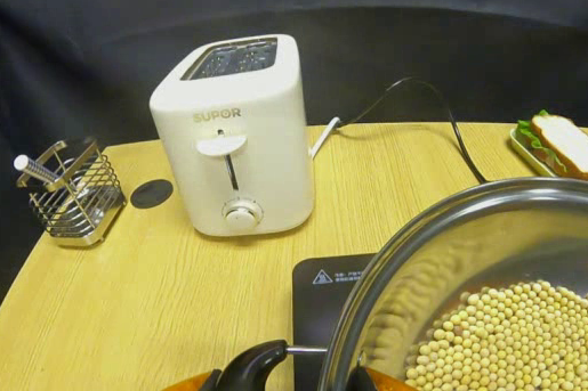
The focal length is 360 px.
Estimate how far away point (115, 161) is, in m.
0.470
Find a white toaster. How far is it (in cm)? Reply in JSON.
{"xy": [228, 116], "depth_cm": 23.6}
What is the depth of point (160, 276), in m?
0.300
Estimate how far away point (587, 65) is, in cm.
45.7
